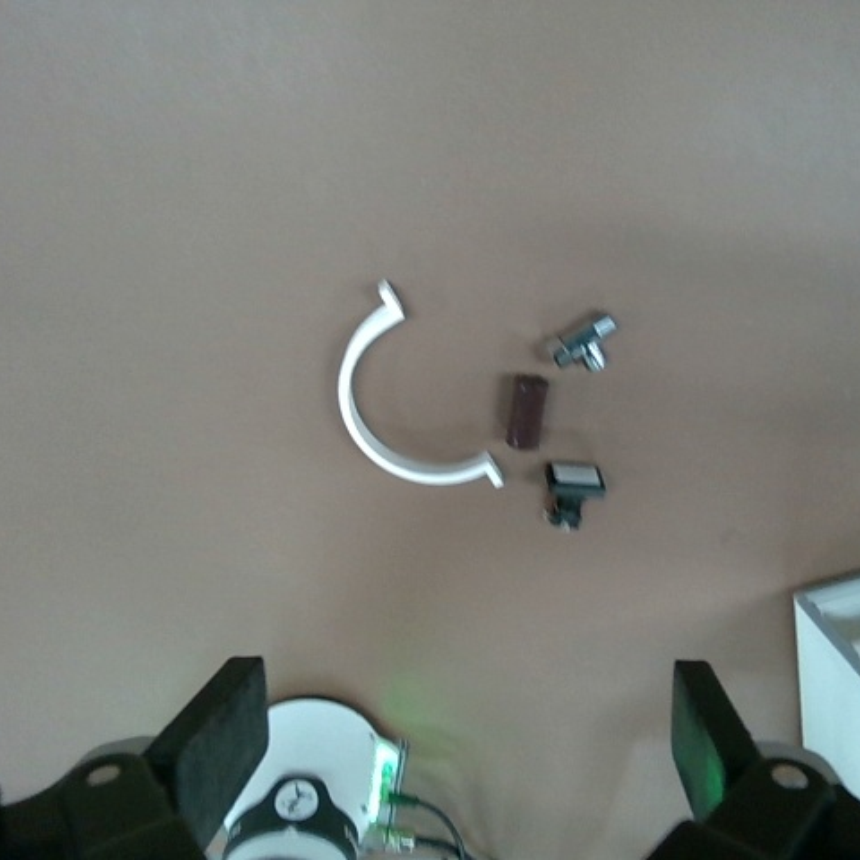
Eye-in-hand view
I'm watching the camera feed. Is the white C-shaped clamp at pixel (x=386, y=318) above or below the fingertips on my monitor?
Above
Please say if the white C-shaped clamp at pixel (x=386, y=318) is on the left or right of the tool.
Left
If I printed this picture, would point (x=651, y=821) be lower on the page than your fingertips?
Yes
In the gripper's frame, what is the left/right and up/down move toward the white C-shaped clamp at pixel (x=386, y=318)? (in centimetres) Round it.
9 cm to the left and 12 cm up
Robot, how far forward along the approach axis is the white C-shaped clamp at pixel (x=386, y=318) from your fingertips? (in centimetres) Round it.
About 40 cm
